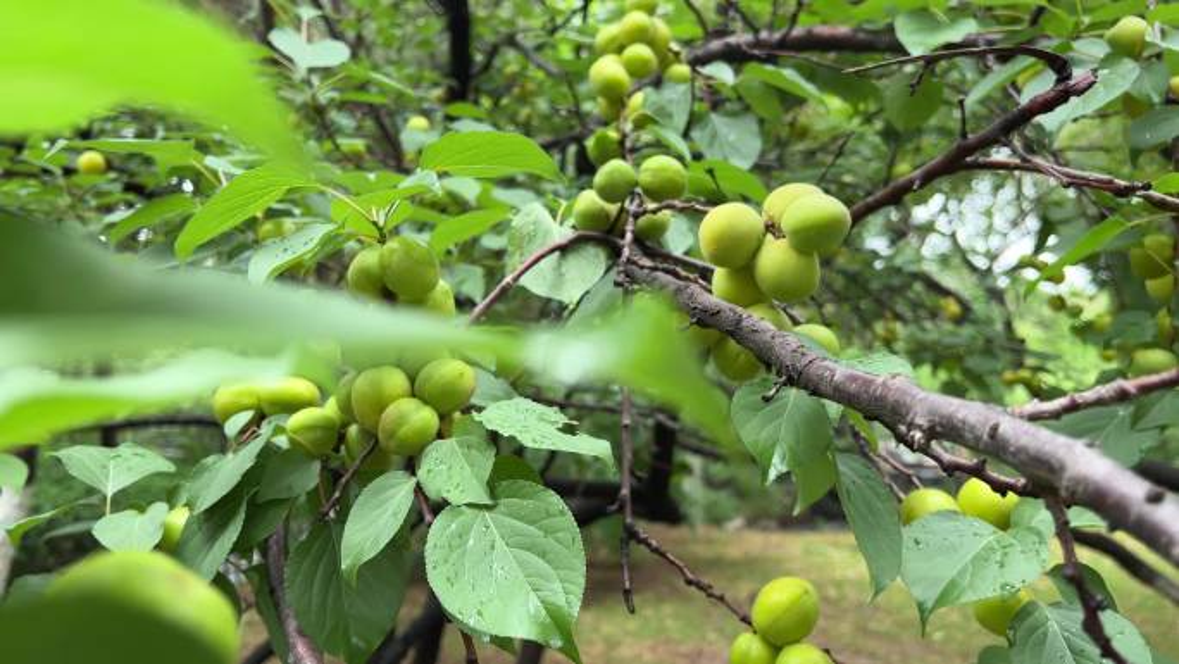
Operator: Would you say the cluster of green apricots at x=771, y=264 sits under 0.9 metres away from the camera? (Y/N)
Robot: Y.
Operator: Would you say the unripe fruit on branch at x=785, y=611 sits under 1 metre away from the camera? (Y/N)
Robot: Y.
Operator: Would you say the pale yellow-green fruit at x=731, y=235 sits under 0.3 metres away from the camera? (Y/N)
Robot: N.
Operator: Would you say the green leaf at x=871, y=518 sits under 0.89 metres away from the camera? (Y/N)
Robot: Y.
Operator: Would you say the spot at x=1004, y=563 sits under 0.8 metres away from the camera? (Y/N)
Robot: Y.
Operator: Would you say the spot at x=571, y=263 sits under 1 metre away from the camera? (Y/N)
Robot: Y.
